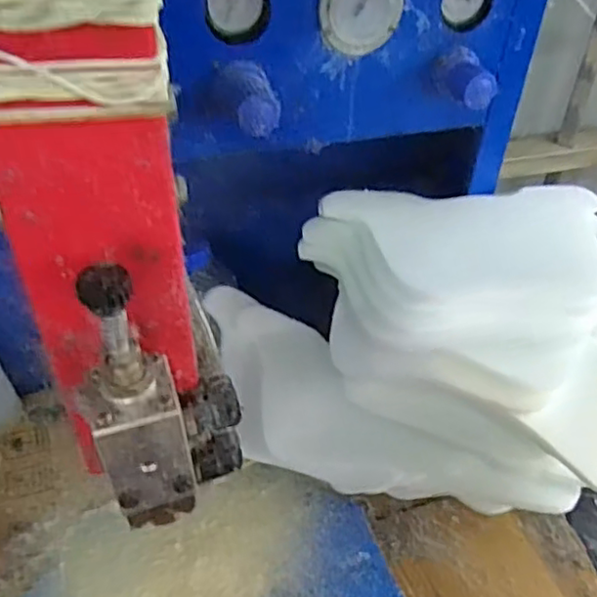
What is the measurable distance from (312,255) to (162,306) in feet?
0.928

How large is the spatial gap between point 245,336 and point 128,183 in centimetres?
35.6

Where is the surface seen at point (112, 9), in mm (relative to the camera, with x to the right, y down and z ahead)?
(-53, -83, 194)

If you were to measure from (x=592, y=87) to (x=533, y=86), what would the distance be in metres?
0.065

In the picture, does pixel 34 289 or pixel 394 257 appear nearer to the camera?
pixel 34 289

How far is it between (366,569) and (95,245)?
0.399m

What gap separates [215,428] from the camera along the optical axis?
29.8 centimetres

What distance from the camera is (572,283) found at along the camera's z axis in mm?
516

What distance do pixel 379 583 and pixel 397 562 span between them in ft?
0.084

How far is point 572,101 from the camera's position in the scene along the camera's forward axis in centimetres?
71.1

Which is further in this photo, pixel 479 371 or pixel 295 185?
pixel 295 185

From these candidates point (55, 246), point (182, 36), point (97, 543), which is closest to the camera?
point (55, 246)

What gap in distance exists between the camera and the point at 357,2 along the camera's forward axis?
419 millimetres

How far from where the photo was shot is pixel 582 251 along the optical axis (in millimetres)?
532

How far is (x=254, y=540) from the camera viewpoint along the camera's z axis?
0.547 m

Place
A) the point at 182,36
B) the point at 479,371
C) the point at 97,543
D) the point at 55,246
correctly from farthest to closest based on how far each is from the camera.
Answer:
the point at 97,543
the point at 479,371
the point at 182,36
the point at 55,246

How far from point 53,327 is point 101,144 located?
81 mm

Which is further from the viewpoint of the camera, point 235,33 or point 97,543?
point 97,543

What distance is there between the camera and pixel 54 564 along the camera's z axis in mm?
538

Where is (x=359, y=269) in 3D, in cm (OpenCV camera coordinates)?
(4.9, -2.3, 51.8)

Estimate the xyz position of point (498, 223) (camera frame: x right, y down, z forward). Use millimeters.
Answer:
(165, -61, 521)

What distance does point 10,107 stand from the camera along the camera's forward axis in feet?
0.671

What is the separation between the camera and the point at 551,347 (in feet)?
1.612
